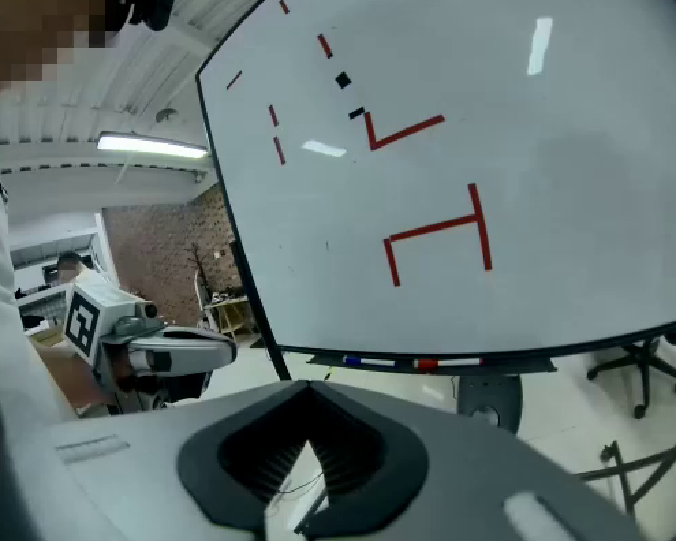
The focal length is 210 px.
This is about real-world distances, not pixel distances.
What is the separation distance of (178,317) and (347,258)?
4.51m

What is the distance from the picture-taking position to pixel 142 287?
342.3cm

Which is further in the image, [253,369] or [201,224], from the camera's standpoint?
[201,224]

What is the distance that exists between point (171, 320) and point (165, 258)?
1.32 metres

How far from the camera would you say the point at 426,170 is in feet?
0.91

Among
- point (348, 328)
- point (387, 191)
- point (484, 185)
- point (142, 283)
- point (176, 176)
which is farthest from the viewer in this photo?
point (142, 283)

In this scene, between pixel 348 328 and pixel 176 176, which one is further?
pixel 176 176

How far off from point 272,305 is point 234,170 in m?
0.36

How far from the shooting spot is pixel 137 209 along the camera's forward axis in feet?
10.13

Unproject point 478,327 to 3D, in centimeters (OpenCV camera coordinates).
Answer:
(22.7, 8.9, 29.8)

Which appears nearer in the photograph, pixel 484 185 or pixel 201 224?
pixel 484 185

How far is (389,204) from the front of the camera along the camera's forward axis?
1.033 feet

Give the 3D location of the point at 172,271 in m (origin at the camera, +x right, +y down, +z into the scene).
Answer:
(-3.137, -0.002, 3.197)

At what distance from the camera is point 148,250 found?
126.69 inches

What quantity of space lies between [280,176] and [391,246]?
25.8 centimetres

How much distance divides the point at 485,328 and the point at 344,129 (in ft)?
1.29

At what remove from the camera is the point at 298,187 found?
1.239 ft

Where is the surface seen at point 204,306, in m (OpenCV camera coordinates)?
(-2.212, 0.603, 2.959)

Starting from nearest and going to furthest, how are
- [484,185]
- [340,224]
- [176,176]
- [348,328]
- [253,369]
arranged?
1. [484,185]
2. [340,224]
3. [348,328]
4. [253,369]
5. [176,176]

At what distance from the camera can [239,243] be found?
496 mm

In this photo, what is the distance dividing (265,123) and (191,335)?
1.392 ft

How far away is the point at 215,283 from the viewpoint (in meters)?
3.08

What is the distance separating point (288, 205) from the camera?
0.40m
